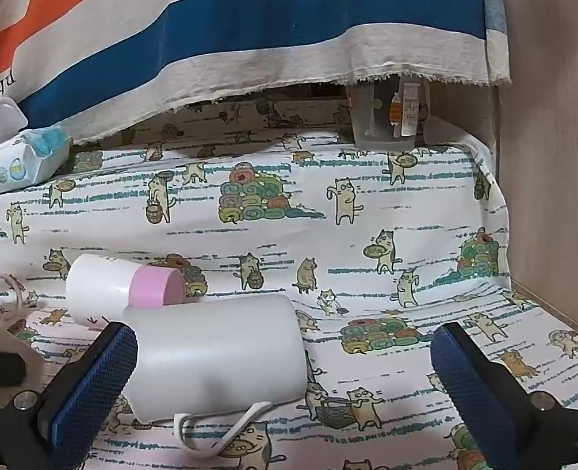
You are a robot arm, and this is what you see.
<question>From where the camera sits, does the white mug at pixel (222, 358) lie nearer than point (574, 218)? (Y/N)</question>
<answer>Y</answer>
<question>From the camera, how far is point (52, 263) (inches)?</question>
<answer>14.3 in from the camera.</answer>
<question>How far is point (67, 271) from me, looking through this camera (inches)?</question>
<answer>Somewhere near 14.8 in.</answer>
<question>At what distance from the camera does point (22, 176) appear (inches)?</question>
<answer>Close to 13.1 in.</answer>
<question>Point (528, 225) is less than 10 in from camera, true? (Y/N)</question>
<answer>N</answer>
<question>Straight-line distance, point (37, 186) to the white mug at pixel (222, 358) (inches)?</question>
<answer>Roughly 13.3 in in a straight line.</answer>
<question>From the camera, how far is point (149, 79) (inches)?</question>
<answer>14.3 in from the camera.</answer>
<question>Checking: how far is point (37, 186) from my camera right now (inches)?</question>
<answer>Depth: 13.8 in.</answer>
